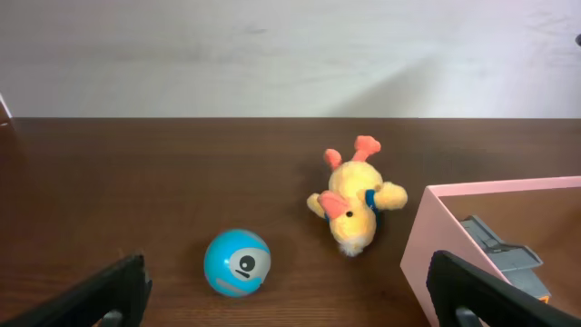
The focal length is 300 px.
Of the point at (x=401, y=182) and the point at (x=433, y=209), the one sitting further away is the point at (x=401, y=182).
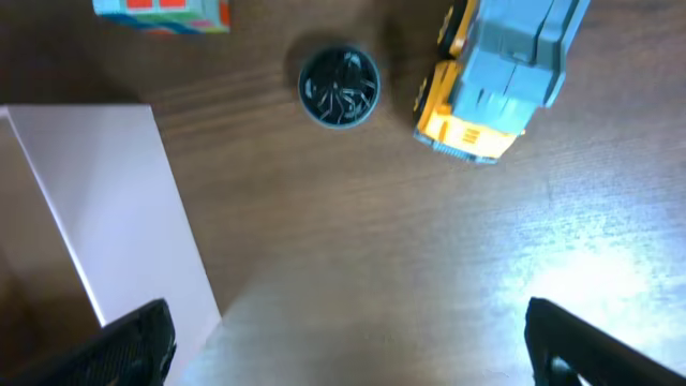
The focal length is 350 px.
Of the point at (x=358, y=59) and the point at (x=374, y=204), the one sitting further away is the point at (x=374, y=204).
